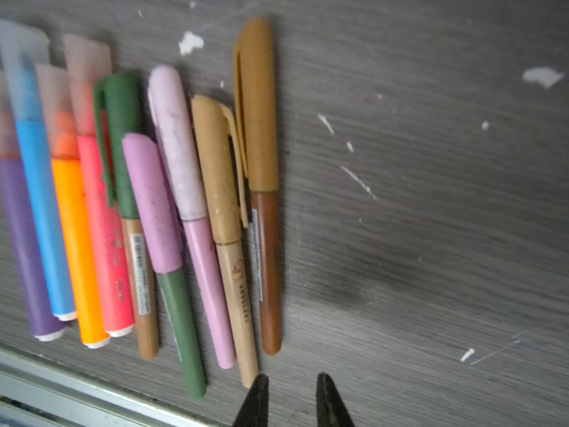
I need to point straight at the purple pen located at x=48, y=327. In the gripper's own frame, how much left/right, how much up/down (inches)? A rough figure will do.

left 6 inches, then down 1 inch

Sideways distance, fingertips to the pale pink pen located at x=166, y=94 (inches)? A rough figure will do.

left 2 inches

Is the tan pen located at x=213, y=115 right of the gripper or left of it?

left

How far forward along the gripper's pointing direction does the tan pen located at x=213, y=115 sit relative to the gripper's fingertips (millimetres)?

51 millimetres

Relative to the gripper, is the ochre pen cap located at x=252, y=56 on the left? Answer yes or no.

yes

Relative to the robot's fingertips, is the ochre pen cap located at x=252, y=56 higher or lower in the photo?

higher

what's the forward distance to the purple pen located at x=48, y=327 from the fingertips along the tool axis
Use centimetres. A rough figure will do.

5 centimetres

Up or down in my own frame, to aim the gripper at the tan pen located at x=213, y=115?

up

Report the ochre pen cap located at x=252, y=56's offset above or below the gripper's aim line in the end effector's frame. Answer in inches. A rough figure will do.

up 4 inches

